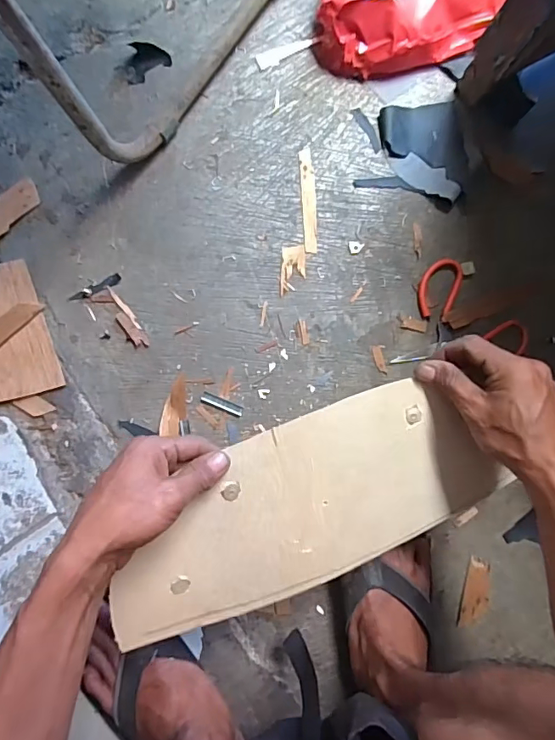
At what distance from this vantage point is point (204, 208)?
586 millimetres

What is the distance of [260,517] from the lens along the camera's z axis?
418 mm

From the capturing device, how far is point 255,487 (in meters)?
0.412

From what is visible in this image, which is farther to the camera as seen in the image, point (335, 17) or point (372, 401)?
point (335, 17)

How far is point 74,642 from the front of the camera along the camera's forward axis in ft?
1.056

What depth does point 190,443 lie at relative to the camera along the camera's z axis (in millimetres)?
395

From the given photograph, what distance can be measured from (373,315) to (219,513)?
31.4cm

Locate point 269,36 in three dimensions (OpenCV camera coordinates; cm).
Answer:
(-1.0, -42.0, 60.5)

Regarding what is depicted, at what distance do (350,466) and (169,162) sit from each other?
1.386ft

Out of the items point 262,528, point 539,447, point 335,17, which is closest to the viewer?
point 539,447

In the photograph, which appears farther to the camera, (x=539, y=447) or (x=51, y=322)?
(x=51, y=322)

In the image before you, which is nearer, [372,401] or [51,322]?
[372,401]

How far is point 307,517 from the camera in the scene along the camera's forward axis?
16.97 inches

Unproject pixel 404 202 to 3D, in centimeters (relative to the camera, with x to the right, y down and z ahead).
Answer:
(16.0, -21.2, 60.8)

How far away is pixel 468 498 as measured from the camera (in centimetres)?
46.8

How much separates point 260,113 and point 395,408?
413mm

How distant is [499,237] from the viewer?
1.972 feet

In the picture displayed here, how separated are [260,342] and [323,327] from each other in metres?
0.079

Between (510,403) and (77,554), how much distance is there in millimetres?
333

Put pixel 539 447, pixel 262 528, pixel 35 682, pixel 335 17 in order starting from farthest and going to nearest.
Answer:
pixel 335 17 → pixel 262 528 → pixel 539 447 → pixel 35 682

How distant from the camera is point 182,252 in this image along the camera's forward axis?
0.582 m

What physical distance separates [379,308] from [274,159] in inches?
8.92

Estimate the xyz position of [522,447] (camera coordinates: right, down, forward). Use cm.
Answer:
(18.8, 6.0, 37.0)
